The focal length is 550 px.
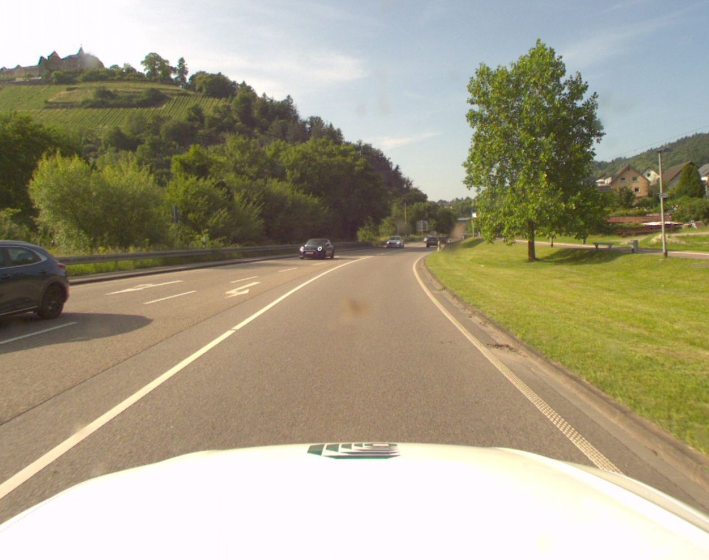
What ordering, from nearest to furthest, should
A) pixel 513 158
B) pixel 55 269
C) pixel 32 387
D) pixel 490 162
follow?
1. pixel 32 387
2. pixel 55 269
3. pixel 513 158
4. pixel 490 162

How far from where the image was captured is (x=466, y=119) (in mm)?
29957

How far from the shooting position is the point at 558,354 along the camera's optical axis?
21.8 ft

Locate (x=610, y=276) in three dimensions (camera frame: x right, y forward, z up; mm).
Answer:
(9249, 20162, 172)

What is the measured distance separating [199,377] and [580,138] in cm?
2714

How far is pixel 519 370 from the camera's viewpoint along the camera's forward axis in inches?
249

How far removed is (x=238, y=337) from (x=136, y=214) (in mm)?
27539

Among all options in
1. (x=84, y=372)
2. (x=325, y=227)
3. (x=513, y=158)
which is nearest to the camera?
(x=84, y=372)

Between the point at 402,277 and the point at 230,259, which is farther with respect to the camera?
the point at 230,259

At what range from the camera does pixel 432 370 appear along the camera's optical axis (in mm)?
6333

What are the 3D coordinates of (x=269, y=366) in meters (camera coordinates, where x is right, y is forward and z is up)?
(-1.01, 6.53, -0.99)

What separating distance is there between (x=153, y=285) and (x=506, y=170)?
20.2 metres

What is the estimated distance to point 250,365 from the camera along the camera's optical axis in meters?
6.61

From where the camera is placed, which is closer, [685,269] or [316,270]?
[685,269]

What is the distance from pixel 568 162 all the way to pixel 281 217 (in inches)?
952

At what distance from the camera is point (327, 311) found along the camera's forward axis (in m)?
11.3

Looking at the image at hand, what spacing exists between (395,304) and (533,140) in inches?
737

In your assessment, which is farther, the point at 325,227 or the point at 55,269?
the point at 325,227

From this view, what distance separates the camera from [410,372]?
626cm

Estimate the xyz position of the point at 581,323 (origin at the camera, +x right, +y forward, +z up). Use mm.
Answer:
(3686, 9111, -668)

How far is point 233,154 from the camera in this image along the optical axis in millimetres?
59258

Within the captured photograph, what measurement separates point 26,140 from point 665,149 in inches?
2502

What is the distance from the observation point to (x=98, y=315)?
10770 millimetres
